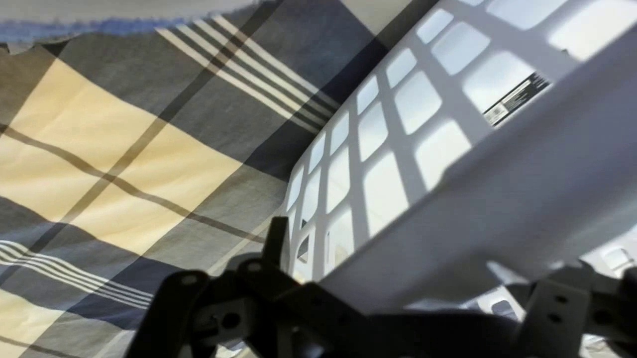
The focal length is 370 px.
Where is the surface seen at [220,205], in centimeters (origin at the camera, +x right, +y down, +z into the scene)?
(-10.7, 2.5, 38.9)

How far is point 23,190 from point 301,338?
0.36 meters

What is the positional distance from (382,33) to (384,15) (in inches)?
0.56

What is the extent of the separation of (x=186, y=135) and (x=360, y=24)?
0.18 meters

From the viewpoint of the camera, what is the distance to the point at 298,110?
0.33 m

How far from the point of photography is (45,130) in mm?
300

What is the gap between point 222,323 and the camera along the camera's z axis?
0.11m

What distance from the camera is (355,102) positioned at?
302 mm

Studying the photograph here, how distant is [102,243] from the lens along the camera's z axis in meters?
0.40

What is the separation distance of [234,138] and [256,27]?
10.3 cm

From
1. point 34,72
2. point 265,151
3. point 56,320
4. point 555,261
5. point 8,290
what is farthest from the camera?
point 56,320

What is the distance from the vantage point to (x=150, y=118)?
0.31m

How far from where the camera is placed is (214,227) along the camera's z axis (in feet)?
1.35

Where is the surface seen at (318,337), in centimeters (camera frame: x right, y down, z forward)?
(0.0, 3.5, 8.1)

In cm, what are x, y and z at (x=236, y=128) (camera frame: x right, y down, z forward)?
(-7.7, -4.9, 33.0)

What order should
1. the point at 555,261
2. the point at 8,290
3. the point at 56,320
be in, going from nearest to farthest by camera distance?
the point at 555,261 → the point at 8,290 → the point at 56,320

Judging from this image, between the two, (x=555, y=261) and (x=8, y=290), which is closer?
(x=555, y=261)

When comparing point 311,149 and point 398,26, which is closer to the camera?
point 398,26

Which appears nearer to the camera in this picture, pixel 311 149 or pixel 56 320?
pixel 311 149

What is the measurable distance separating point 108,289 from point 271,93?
335 mm

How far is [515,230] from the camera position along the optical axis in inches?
3.71

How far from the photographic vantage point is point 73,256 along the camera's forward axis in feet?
1.33
